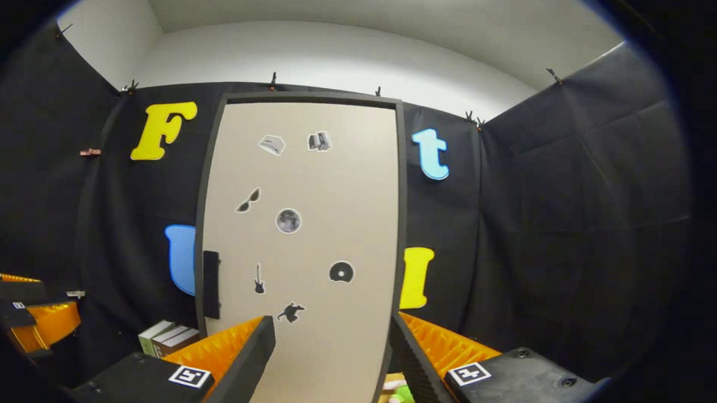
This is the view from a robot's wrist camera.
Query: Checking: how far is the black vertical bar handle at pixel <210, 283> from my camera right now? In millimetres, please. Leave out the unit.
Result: 353
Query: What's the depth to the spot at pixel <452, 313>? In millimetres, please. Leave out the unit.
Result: 954
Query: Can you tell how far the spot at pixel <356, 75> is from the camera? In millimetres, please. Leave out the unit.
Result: 1225
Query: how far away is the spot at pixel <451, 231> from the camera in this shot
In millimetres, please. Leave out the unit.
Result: 1058
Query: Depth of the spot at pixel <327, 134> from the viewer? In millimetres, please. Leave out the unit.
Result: 454
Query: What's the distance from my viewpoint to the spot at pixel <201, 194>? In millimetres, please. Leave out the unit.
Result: 390
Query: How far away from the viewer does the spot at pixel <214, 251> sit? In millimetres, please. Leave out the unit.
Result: 372
